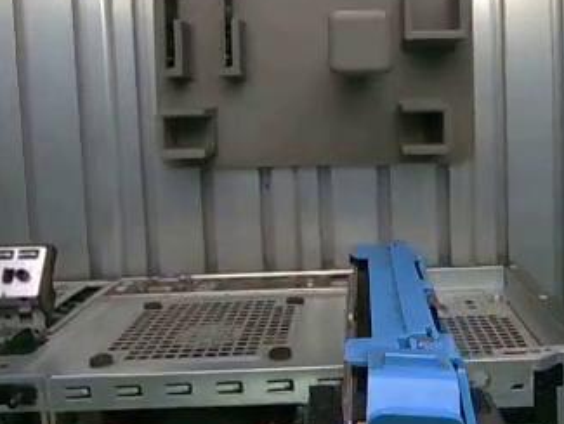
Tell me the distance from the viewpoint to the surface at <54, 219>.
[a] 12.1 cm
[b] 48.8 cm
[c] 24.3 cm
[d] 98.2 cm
b
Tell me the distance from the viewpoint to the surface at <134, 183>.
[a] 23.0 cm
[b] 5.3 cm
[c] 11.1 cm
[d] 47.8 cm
d
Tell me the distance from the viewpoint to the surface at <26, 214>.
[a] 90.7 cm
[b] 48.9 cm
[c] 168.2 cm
b
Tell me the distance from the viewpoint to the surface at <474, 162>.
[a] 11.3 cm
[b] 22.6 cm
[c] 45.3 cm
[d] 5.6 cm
c
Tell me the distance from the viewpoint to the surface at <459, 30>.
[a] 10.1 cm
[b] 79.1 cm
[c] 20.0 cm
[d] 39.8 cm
d
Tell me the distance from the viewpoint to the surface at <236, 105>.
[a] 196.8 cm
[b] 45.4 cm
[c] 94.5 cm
b
